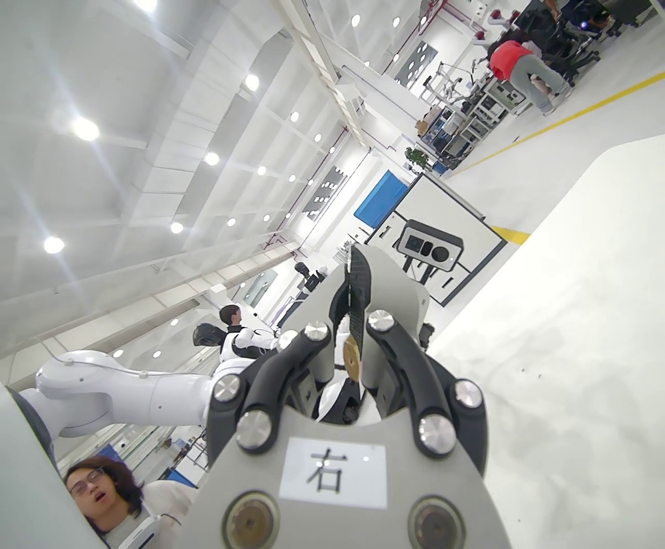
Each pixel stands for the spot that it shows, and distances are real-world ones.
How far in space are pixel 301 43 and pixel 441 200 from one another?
3.404m

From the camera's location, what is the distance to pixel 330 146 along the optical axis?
6.571 meters

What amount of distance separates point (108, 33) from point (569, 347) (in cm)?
350.4

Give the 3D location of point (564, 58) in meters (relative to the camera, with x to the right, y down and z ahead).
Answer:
(3.031, -2.757, 3.059)

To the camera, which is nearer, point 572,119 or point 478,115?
point 572,119

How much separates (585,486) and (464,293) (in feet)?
7.137

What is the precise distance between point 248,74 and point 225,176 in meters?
1.603

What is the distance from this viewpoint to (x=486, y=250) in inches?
82.44

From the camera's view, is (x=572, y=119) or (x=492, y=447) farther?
(x=572, y=119)

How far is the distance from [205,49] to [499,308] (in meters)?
3.798

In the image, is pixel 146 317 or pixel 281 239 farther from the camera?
pixel 281 239

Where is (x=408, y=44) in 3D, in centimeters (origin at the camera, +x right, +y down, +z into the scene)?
(168.5, -544.2, 598.2)

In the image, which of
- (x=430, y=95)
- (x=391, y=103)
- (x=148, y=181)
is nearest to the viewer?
(x=148, y=181)

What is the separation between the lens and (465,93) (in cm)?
550.1

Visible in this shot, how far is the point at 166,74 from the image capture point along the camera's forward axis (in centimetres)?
250.4

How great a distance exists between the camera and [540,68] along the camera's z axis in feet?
9.909

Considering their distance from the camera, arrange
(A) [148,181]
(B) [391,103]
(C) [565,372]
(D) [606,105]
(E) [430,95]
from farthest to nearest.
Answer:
(E) [430,95], (B) [391,103], (A) [148,181], (D) [606,105], (C) [565,372]

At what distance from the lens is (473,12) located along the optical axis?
5391 mm

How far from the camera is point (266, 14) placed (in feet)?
9.513

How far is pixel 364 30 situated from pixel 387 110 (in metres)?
1.544

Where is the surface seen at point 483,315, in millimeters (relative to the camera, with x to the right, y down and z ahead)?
(240, 91, 414)

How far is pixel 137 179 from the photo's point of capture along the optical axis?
300.7 cm

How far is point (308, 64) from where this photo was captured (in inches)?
167.02
